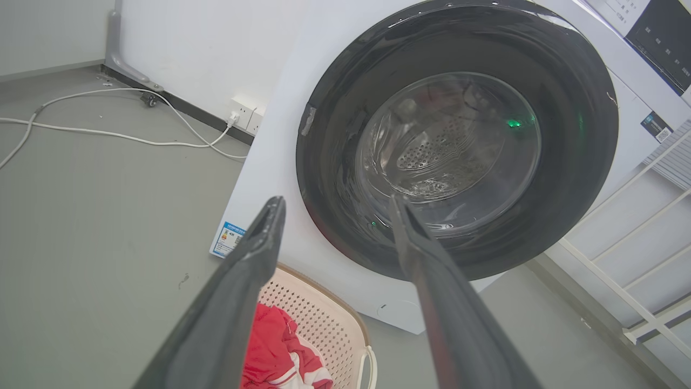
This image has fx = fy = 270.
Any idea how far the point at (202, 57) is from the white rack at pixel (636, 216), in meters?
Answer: approx. 1.806 meters
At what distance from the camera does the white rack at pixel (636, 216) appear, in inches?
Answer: approx. 39.1 inches
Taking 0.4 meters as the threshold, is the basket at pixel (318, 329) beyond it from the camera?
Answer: yes
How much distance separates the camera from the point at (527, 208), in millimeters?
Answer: approx. 466 millimeters
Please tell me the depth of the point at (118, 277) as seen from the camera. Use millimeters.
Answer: approx. 538 millimeters
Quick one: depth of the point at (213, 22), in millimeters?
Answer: approx. 928 millimeters
